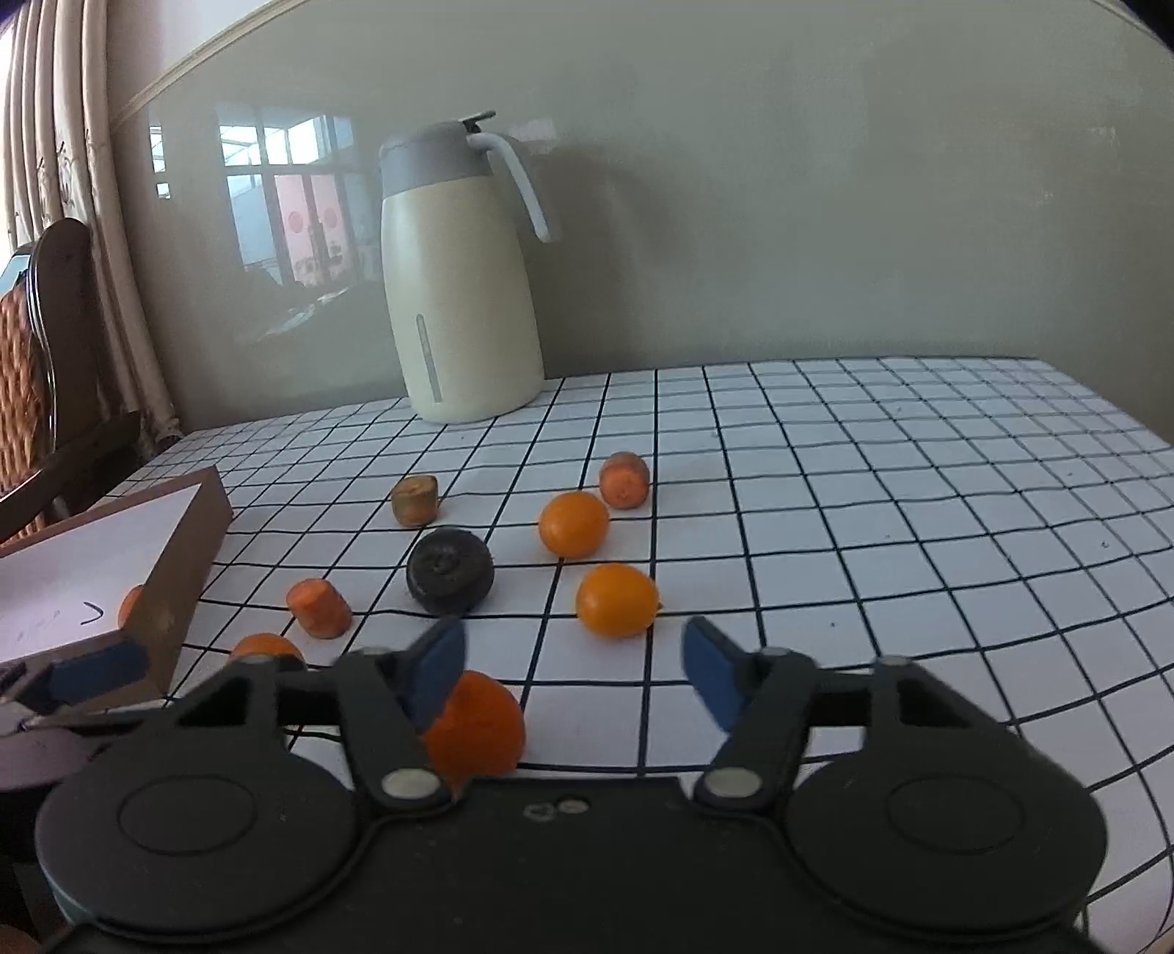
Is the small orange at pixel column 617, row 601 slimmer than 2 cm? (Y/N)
N.
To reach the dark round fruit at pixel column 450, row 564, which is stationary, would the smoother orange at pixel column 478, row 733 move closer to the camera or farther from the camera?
farther
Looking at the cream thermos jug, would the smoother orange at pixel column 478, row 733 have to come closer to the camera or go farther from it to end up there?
farther
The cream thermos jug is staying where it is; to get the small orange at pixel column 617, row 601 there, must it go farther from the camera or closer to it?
farther
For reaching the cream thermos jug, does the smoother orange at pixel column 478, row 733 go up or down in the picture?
up
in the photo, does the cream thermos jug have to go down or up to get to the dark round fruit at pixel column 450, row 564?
down
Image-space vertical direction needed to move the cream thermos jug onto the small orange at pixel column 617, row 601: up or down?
down
